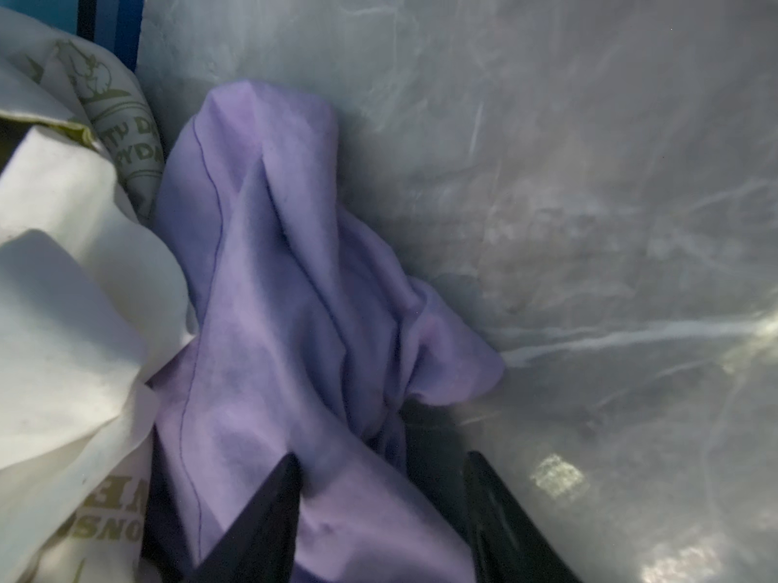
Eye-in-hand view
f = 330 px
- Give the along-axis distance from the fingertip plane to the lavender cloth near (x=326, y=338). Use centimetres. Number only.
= 1.7
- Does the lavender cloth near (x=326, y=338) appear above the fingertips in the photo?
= yes
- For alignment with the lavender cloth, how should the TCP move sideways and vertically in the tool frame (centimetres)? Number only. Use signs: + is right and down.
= -1.5, -3.1
